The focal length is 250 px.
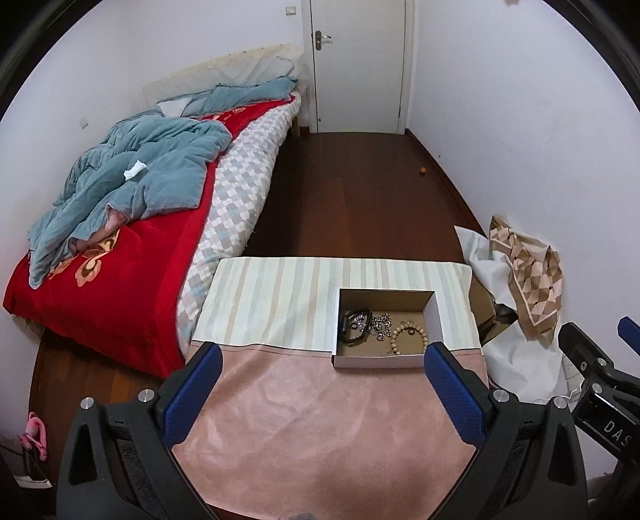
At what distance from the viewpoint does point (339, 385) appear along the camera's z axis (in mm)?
383

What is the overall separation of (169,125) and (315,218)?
2.965ft

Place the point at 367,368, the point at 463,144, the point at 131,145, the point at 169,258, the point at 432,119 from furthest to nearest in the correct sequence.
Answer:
the point at 432,119
the point at 463,144
the point at 131,145
the point at 169,258
the point at 367,368

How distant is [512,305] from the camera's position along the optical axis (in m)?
0.691

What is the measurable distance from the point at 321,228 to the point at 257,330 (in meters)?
0.899

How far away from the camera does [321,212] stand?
1355 millimetres

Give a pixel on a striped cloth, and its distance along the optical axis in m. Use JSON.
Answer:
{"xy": [276, 295], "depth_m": 0.498}

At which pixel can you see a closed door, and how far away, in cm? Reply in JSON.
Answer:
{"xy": [360, 64], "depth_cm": 155.5}

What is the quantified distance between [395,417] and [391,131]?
97.96 inches

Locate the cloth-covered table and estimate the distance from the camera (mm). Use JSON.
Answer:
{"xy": [320, 432], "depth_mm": 334}

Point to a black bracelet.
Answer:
[352,326]

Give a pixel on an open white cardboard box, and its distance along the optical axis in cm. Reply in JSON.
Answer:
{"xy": [383, 362], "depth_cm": 36.1}

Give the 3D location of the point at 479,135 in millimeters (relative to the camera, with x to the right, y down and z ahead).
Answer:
(860, -747, 986)

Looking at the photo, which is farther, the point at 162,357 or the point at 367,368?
the point at 162,357

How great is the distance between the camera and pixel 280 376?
0.395 m

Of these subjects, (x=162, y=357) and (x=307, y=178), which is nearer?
(x=162, y=357)

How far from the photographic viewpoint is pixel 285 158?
1788 mm

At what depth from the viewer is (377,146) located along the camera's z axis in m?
1.922

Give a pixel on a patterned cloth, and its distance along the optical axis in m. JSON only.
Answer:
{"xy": [524, 271], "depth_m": 0.705}

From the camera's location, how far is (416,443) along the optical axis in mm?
309

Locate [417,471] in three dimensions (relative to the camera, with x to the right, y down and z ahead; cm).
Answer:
(15.4, 32.3, 27.7)

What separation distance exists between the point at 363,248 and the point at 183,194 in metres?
0.838

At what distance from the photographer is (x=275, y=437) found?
1.076ft
